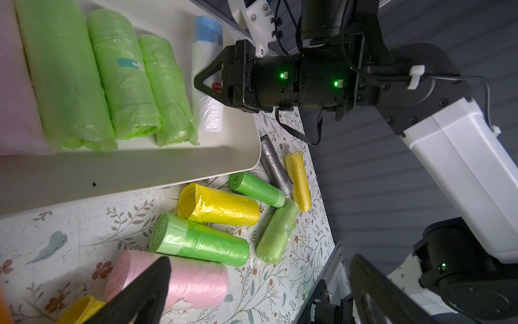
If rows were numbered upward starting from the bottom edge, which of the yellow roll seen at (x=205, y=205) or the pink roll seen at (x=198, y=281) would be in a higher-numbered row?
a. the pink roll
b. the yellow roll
b
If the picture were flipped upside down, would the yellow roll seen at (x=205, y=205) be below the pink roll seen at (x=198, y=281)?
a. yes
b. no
a
